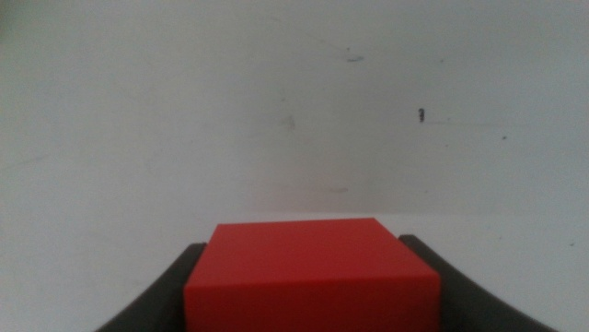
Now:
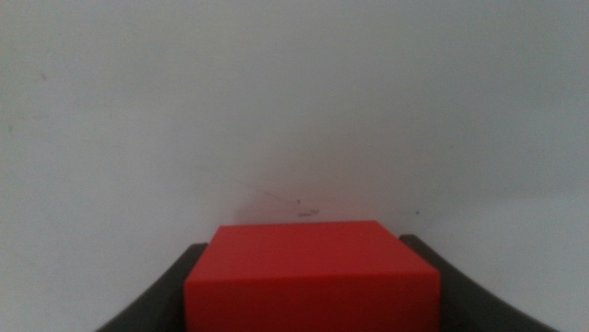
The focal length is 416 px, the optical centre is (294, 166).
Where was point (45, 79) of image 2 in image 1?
out of view
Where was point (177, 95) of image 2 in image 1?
out of view
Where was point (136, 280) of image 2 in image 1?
[203, 112]
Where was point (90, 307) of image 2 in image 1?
[165, 132]
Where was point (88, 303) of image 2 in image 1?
[163, 129]
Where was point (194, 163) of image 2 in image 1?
[254, 16]
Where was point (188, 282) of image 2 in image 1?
on the gripper
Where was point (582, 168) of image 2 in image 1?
[559, 36]
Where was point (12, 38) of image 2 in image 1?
out of view
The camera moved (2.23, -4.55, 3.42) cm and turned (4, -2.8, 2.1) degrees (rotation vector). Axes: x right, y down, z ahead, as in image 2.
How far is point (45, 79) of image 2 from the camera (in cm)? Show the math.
In image 1: out of view, so can't triangulate
Estimated depth ≈ 13.3 cm
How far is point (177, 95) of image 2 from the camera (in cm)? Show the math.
In image 1: out of view, so can't triangulate
Estimated depth ≈ 13.3 cm
